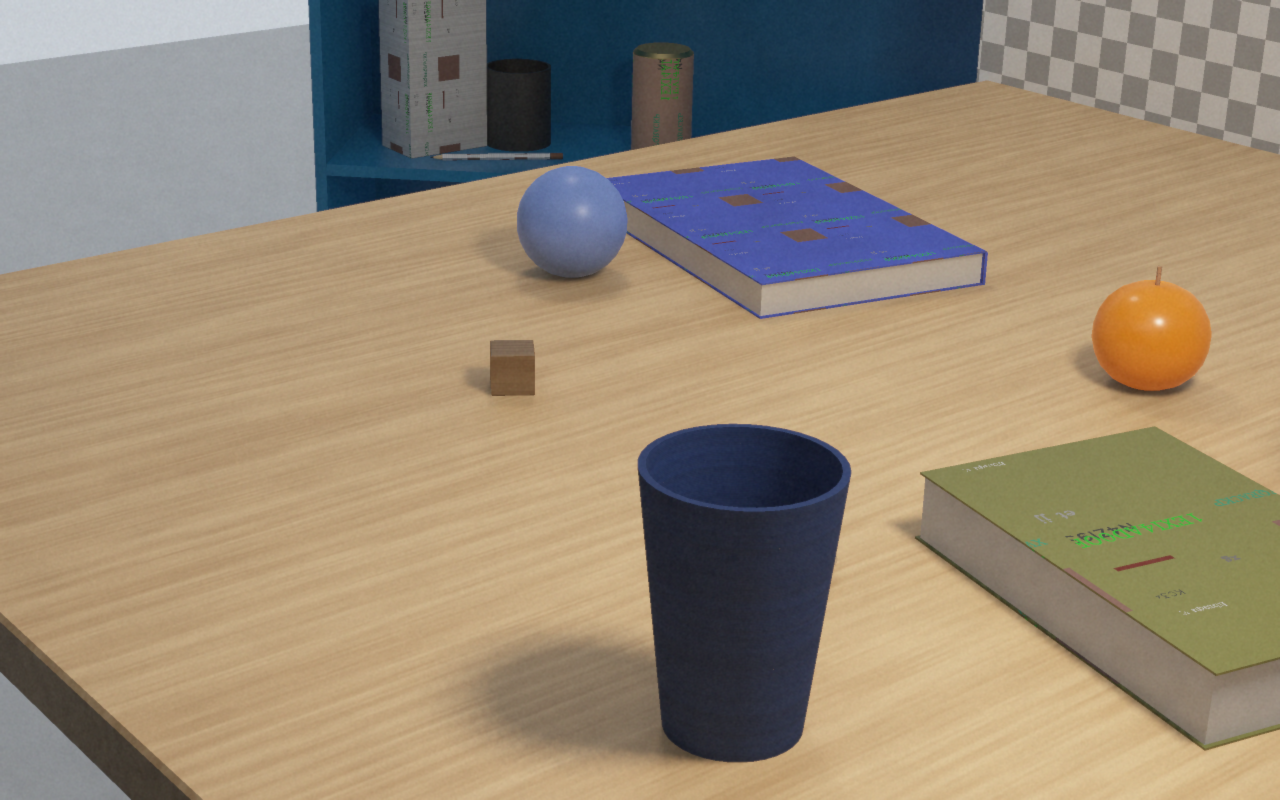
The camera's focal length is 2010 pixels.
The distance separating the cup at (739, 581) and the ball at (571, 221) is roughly 522 mm.
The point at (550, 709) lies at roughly 754 mm from the camera.
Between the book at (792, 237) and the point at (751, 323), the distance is 102 mm.
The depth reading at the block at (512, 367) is 1034 mm.
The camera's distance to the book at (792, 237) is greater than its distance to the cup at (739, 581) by 544 mm.
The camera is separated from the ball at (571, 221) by 1176 mm.
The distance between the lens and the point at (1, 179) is 4346 mm.
